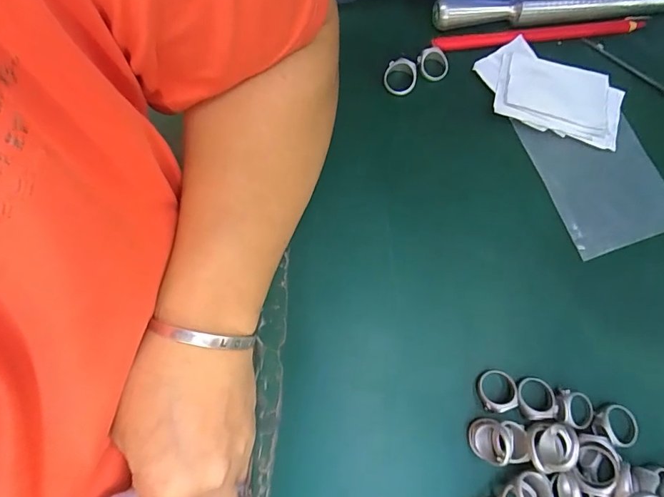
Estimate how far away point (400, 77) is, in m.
0.30
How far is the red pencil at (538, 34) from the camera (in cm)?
31.4
